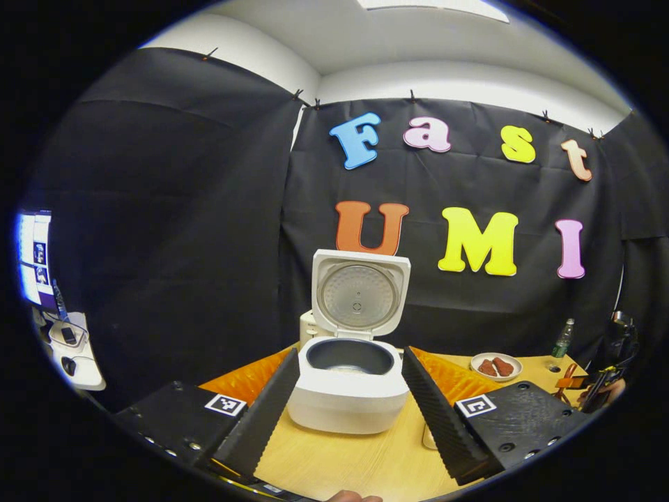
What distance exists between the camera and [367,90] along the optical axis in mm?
1095

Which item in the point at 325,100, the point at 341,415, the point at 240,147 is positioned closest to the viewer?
the point at 341,415

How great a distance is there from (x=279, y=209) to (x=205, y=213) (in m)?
0.379

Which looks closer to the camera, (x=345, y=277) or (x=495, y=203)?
(x=345, y=277)

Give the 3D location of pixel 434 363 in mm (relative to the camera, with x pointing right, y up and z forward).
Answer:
(58, -78, 108)

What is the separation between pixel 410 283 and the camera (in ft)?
2.848

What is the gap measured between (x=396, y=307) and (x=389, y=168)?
2.512 feet

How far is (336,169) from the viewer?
3.487 feet

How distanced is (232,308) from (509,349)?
122.3cm

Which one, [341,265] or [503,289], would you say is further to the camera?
[503,289]

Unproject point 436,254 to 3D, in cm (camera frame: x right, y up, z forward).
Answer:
(41.8, -1.7, 84.5)

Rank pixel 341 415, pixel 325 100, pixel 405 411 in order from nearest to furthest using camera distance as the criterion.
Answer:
pixel 341 415 < pixel 405 411 < pixel 325 100

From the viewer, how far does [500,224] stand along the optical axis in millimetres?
740

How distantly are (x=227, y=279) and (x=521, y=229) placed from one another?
4.198 feet

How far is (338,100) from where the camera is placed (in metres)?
1.160

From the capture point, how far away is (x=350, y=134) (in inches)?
41.19

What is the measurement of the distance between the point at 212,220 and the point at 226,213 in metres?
0.073

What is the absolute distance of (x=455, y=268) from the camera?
31.67 inches

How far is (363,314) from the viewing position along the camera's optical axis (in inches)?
20.96

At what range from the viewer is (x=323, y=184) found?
3.524 feet

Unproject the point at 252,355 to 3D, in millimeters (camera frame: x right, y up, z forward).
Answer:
(-410, -563, 909)

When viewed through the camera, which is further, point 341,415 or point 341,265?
point 341,265

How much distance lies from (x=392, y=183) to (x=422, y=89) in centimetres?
78.5
